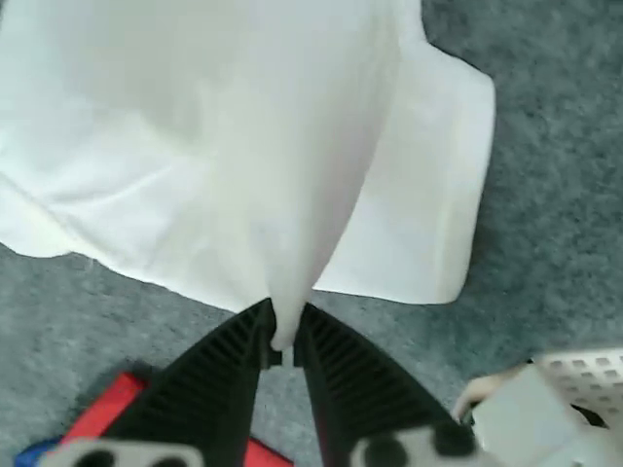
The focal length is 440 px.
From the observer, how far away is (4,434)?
0.27 m

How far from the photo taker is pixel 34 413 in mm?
263

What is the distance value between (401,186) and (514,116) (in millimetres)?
56

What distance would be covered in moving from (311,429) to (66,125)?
0.656 ft

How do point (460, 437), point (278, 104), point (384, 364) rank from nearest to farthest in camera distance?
point (460, 437)
point (384, 364)
point (278, 104)

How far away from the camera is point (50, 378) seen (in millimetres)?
253

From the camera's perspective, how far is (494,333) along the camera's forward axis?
21.9 centimetres

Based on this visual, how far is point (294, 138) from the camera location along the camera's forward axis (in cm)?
17.8

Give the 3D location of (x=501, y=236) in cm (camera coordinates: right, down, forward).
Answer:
(9.0, 0.1, 20.9)

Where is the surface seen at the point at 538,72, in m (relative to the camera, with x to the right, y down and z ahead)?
(0.096, -0.069, 0.186)

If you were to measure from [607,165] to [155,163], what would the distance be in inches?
7.80

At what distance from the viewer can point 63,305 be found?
238 mm

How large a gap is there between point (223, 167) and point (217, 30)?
54 mm

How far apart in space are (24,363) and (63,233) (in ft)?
0.34

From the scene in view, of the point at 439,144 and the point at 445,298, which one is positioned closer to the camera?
the point at 439,144

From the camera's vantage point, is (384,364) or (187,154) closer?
(384,364)

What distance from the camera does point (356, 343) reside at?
4.21 inches

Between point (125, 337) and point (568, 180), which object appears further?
point (125, 337)

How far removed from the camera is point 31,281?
236 millimetres

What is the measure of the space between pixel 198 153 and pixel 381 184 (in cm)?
8.3

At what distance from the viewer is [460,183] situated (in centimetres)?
20.1

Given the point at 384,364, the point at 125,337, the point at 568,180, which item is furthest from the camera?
the point at 125,337

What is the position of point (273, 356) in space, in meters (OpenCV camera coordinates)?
(-0.010, 0.033, 0.118)
